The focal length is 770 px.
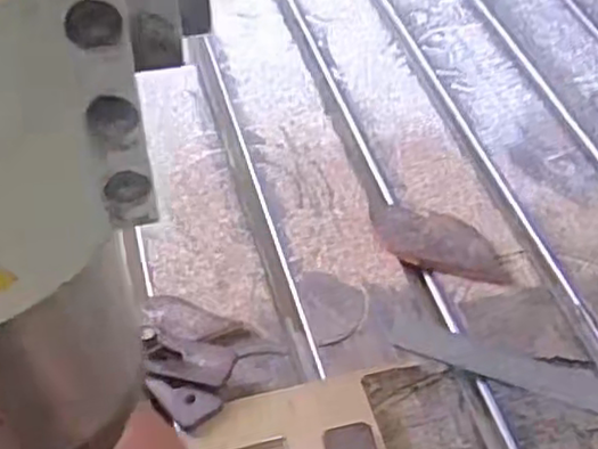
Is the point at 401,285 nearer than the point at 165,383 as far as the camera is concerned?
No

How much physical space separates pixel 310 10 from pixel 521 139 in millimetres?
271

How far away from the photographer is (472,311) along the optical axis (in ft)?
1.777

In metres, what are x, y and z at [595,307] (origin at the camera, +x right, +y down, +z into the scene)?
(0.216, 0.060, 0.547)

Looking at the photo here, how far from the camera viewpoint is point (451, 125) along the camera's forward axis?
68.4 centimetres

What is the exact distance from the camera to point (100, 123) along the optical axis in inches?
7.92

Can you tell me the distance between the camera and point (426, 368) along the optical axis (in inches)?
19.96

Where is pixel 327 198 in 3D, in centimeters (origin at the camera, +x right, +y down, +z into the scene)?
(2.3, -2.0, 61.9)

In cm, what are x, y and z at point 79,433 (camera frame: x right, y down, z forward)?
(-7.9, 7.6, 28.1)

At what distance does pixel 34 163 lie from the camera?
0.190 meters

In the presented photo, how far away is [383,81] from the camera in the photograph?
728 millimetres

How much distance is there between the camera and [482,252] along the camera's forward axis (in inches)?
22.33

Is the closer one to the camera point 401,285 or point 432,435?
point 432,435

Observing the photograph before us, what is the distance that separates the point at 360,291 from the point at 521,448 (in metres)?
0.155

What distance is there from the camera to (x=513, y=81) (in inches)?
28.55

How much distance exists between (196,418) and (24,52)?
32.6 cm

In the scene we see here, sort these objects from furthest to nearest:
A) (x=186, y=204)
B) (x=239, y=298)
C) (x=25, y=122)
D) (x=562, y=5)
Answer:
(x=562, y=5), (x=186, y=204), (x=239, y=298), (x=25, y=122)

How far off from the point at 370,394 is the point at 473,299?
0.368 feet

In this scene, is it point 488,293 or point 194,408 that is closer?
point 194,408

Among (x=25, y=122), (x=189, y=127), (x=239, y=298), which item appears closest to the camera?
(x=25, y=122)

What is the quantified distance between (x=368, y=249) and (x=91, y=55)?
1.341 ft

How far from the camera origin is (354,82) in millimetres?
726

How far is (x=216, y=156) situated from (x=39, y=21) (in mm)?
482
